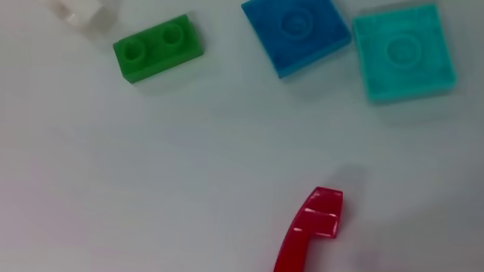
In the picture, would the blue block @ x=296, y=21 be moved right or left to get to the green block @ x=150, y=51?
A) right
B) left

B) left

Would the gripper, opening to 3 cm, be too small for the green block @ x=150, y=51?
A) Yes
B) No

B) No

